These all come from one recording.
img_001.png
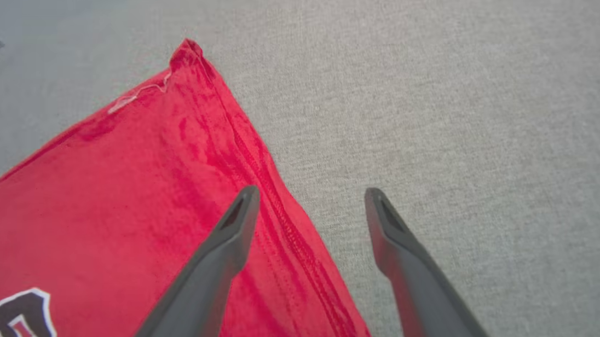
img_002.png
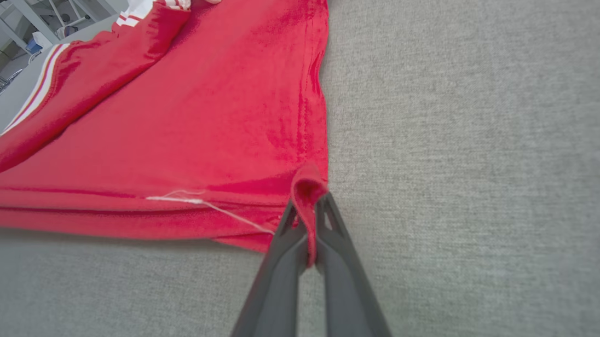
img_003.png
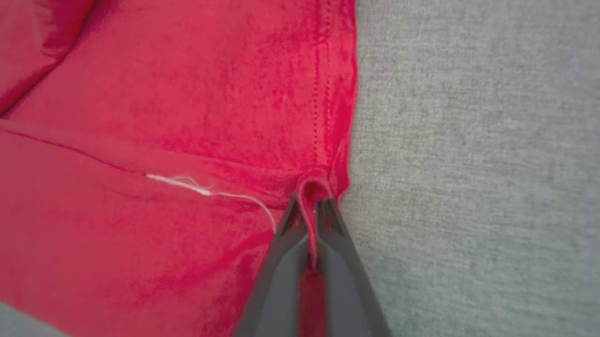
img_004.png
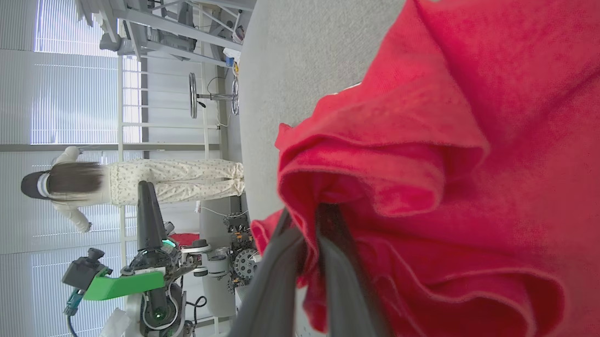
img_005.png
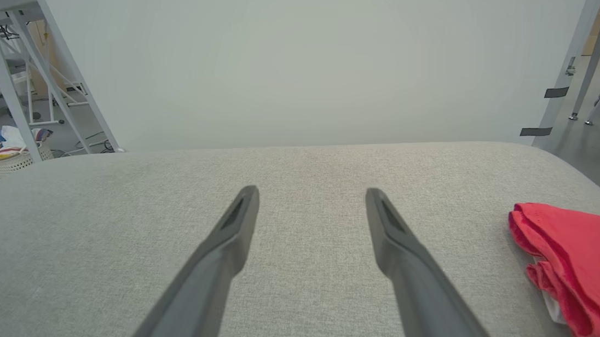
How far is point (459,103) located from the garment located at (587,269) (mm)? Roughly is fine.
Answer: 490
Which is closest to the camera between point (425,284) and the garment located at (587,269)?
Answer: point (425,284)
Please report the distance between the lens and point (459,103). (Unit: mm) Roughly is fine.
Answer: 603
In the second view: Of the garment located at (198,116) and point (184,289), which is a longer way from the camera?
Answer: garment located at (198,116)
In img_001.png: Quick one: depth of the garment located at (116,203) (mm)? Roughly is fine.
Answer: 185
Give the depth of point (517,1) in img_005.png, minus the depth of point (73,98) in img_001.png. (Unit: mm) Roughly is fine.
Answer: 231
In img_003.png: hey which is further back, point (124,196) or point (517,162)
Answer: point (124,196)
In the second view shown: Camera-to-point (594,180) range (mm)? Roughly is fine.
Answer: 98
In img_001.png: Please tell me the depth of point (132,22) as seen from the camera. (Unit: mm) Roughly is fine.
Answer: 291
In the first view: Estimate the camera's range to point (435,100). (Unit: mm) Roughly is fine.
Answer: 169
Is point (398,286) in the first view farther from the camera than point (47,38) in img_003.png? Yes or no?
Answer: no
